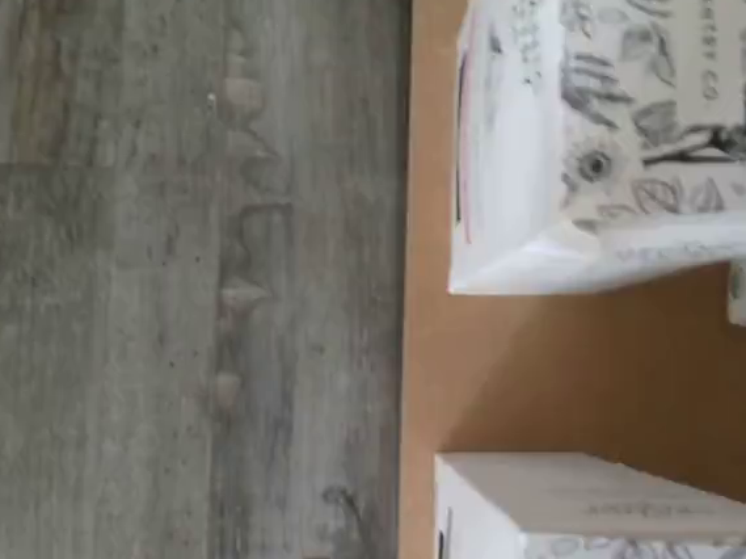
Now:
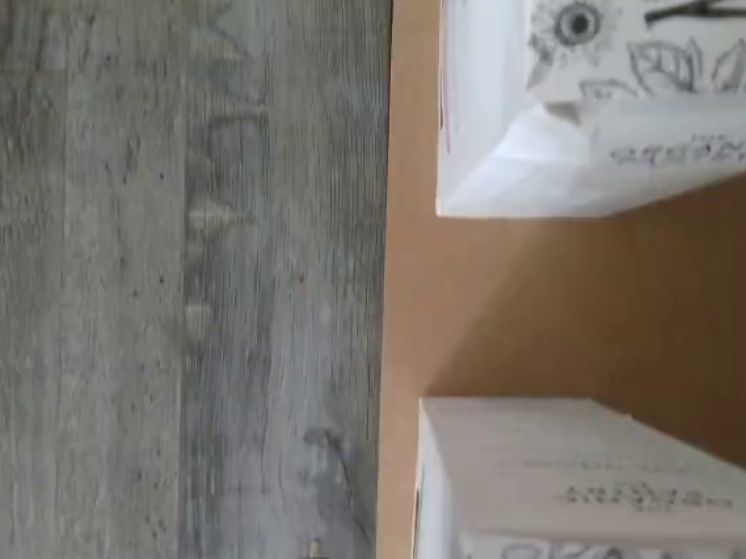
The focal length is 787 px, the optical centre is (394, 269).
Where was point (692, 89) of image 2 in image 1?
[677, 211]
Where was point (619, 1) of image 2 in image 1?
[624, 150]
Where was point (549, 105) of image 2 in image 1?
[575, 221]
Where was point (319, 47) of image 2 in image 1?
[337, 148]
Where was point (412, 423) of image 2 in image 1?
[429, 478]
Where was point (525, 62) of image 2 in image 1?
[557, 191]
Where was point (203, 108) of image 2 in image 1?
[236, 199]
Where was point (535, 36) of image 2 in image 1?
[565, 173]
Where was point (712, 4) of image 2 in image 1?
[689, 153]
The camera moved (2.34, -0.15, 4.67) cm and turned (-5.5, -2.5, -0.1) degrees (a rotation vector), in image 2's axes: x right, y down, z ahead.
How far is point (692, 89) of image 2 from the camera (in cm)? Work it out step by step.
Match in image 1: (677, 211)
Lens distortion: small
Corrected for the turn = (677, 211) rotated by (5.5, 2.5, 0.1) degrees = (720, 133)
Parallax in y = 133 - 89 = 44 px
Pixels from centre = 133 - 269 = -136 px
Depth = (focal length · move down - pixels from centre · move ahead) / parallax = (787 · (-0.15) - (-136) · 4.67) / 44 = (-118.05 - (-635.12)) / 44 = 517.07 / 44 = 11.8 cm
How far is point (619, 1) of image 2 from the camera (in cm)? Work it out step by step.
Match in image 1: (624, 150)
Lens distortion: small
Corrected for the turn = (624, 150) rotated by (5.5, 2.5, 0.1) degrees = (667, 70)
Parallax in y = 70 - 1 = 69 px
Pixels from centre = 70 - 269 = -199 px
Depth = (focal length · move down - pixels from centre · move ahead) / parallax = (787 · (-0.15) - (-199) · 4.67) / 69 = (-118.05 - (-929.33)) / 69 = 811.28 / 69 = 11.8 cm
